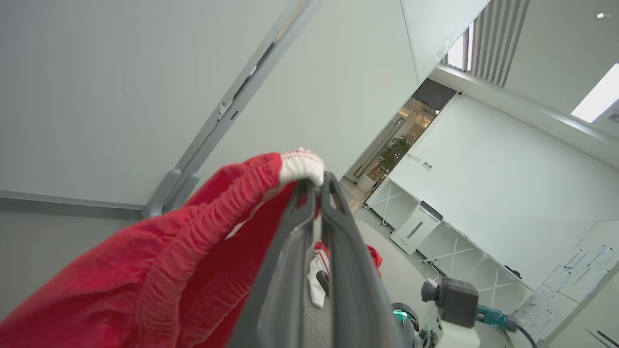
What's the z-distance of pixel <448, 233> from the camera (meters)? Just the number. 3.42
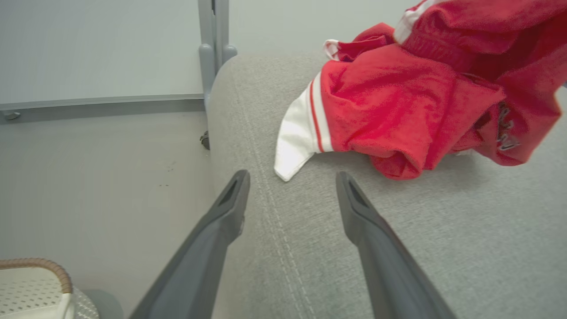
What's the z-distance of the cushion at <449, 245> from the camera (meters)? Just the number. 0.16
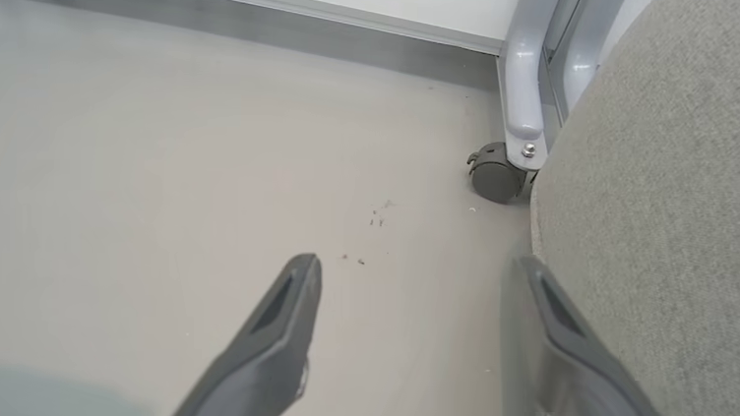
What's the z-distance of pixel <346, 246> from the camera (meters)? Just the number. 0.44
